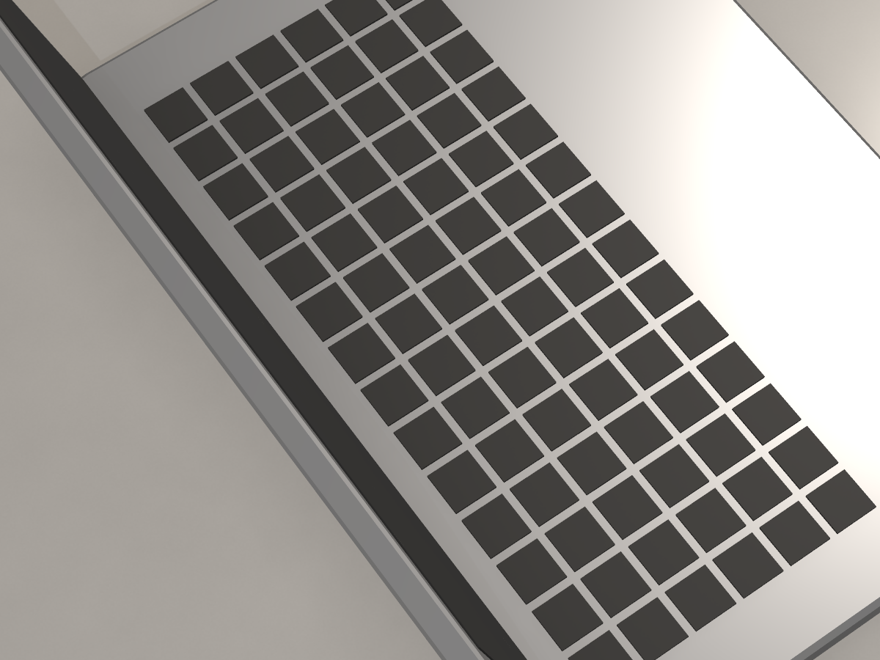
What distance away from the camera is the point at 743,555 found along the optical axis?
2.638 feet

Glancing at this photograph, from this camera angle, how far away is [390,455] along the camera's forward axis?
0.822 metres

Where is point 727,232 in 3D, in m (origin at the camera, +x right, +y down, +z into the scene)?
(0.097, -0.033, 0.860)

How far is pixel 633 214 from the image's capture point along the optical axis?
0.863 metres

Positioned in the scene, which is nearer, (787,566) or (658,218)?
(787,566)

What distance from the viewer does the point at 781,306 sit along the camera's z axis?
84.6 cm

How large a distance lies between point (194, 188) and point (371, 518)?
0.283 m

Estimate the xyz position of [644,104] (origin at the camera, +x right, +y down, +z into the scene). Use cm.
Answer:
(7.1, -7.9, 88.3)

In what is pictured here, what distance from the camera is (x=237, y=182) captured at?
0.868 m

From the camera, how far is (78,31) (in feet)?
2.995

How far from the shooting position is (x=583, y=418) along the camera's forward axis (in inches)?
32.54

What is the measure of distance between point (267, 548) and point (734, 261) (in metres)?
0.184

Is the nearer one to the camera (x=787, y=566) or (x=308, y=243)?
(x=787, y=566)

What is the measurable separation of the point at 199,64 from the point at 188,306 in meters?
0.268

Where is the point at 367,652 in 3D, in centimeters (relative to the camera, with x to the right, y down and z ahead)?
(-2.3, 10.2, 80.3)

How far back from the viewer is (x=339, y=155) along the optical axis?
874mm

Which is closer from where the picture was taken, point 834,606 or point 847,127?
point 834,606

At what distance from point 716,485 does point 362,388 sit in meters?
0.119

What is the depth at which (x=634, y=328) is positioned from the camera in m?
0.842

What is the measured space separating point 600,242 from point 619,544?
0.360 feet

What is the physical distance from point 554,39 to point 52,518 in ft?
0.801
